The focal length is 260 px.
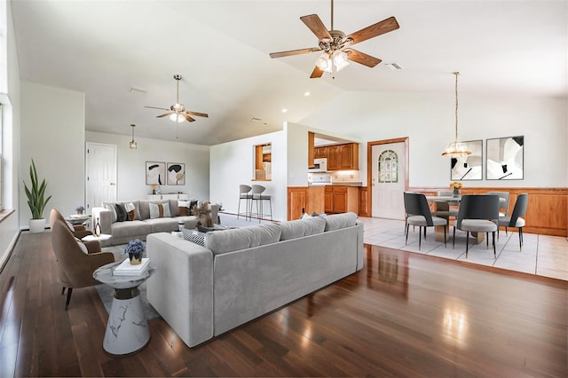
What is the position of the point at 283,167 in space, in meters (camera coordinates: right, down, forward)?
(-0.01, -0.58, 6.99)

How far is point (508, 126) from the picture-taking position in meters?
5.92

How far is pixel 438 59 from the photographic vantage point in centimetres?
420

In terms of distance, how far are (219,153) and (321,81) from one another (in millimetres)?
4366

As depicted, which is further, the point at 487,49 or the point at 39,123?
the point at 39,123

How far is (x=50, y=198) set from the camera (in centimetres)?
585

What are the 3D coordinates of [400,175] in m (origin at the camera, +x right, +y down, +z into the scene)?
(3.44, -0.41, 7.73)

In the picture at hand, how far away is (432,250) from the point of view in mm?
4328

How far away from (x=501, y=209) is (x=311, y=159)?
446cm

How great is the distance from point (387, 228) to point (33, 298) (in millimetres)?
6208

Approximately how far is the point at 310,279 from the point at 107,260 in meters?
1.95

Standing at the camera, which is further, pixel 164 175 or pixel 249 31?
pixel 164 175

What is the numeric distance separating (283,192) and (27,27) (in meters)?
5.73

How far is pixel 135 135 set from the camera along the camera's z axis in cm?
928

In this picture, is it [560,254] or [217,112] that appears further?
[217,112]

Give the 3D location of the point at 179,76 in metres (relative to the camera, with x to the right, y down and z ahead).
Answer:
(-2.45, -2.63, 6.16)

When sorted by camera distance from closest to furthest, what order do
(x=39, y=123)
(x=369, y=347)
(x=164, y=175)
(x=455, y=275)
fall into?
1. (x=369, y=347)
2. (x=455, y=275)
3. (x=39, y=123)
4. (x=164, y=175)

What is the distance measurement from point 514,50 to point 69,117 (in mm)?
8533

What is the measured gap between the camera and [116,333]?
173 cm

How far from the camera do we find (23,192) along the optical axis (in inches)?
222

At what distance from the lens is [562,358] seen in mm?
1706

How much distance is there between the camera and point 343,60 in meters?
2.81

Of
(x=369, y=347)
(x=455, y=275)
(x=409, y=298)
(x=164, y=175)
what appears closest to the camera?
(x=369, y=347)
